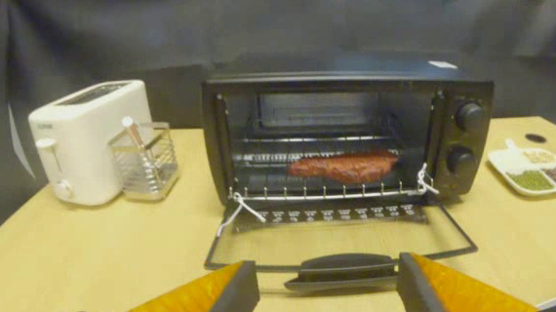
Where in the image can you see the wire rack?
(327, 191)

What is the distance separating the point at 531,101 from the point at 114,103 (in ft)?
3.469

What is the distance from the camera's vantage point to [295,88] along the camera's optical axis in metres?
0.334

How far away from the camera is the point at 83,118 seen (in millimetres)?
389

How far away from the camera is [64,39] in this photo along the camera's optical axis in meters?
0.638

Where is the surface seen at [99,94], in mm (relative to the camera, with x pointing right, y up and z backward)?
(-340, 118, -506)

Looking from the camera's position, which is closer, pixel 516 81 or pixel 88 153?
pixel 88 153

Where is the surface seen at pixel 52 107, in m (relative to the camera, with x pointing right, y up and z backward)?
(-0.374, 0.073, -0.407)

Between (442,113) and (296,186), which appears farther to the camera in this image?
(296,186)

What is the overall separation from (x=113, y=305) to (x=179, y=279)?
9.4 centimetres

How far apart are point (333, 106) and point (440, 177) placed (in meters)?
0.276

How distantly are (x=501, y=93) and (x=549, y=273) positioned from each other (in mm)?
664

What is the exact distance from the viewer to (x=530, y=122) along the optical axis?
0.655m

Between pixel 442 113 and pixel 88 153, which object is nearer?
pixel 442 113

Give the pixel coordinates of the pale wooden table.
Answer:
(103,260)

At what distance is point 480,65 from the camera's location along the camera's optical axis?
2.224 ft

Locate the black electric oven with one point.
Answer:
(343, 130)

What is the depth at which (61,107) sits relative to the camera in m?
0.404

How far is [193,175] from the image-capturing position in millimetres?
571

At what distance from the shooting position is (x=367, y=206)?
0.412 meters

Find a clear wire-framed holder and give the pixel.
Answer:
(145, 158)
